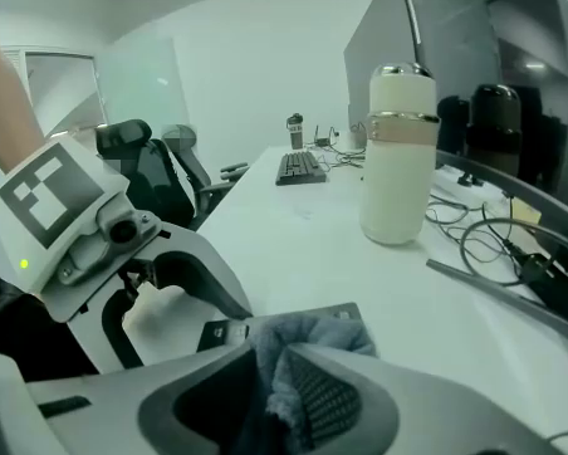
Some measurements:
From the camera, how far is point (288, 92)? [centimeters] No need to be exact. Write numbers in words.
One hundred seventy-six centimetres

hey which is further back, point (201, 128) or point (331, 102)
Point (201, 128)

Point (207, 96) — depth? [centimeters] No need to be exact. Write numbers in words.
One hundred eighty-four centimetres

